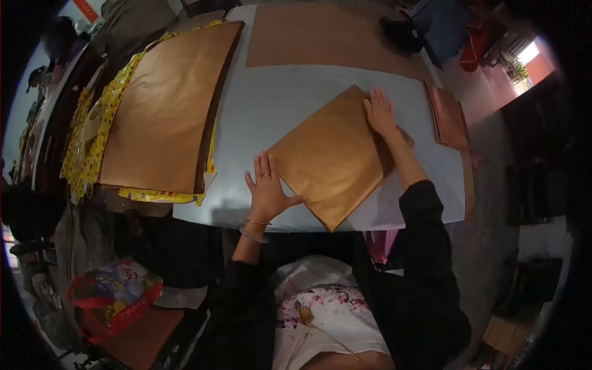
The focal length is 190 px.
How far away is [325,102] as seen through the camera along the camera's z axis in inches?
18.63

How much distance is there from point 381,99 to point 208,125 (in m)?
0.488

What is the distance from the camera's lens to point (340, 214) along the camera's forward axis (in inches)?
17.12

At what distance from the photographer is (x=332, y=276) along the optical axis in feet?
1.407

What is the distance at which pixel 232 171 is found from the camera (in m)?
0.446

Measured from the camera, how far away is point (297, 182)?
1.436ft

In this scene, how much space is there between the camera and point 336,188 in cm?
43.7

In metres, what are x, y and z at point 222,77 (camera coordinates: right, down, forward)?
(-0.208, -0.340, 0.478)

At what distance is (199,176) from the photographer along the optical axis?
0.438 metres

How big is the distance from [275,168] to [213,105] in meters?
0.259

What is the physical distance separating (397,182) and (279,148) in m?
0.319

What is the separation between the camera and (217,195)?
440mm

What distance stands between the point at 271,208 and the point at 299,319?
0.737 feet

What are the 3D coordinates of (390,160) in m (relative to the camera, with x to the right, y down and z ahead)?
(0.266, -0.074, 0.448)

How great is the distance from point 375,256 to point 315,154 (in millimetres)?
655

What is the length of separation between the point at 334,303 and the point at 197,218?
0.372 metres

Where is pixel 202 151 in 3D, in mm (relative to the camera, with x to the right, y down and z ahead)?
(-226, -96, 447)

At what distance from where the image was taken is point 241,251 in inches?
14.17
